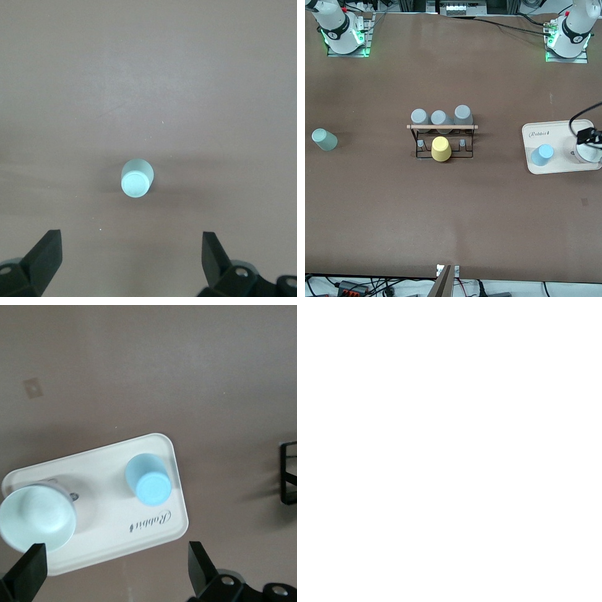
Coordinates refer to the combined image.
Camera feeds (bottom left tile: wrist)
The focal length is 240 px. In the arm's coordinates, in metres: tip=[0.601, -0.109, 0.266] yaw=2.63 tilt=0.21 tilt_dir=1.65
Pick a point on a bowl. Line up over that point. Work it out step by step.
Bowl: at (36, 518)
Going straight down, the gripper lands at: (109, 452)
Error right in the picture: about -0.134 m
Error up in the picture: about -0.110 m
Picture right, in the arm's axes = (cos(yaw), sin(yaw)) = (cos(2.63), sin(2.63)) = (-0.872, 0.490)
Picture up, in the arm's axes = (-sin(yaw), cos(yaw)) = (-0.490, -0.872)
Move = error right * picture right + error up * picture up = -0.134 * (-0.872, 0.490) + (-0.110) * (-0.490, -0.872) = (0.171, 0.030) m
New position = tip + move = (0.601, -0.109) + (0.171, 0.030) = (0.772, -0.079) m
Distance to move = sqrt(0.171^2 + 0.030^2) = 0.174 m
Already lined up (within 0.02 m)? 0.174 >= 0.02, so no
